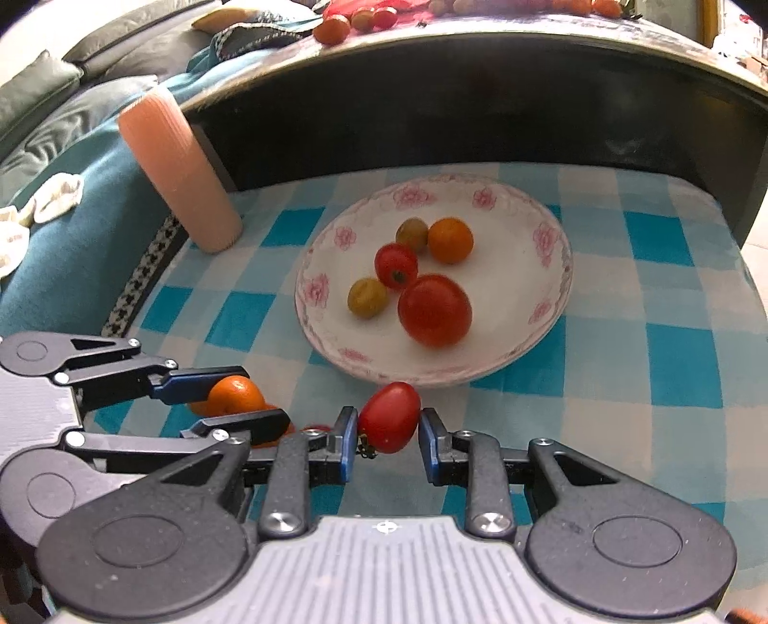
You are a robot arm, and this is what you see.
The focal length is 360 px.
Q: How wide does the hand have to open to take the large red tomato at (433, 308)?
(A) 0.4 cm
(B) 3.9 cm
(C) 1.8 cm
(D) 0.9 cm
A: B
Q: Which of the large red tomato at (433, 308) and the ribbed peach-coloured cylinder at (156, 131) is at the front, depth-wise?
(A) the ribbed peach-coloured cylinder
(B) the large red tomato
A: B
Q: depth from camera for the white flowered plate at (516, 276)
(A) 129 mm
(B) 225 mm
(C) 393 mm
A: B
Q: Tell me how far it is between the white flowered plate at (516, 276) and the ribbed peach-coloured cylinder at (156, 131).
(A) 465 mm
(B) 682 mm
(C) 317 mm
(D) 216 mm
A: C
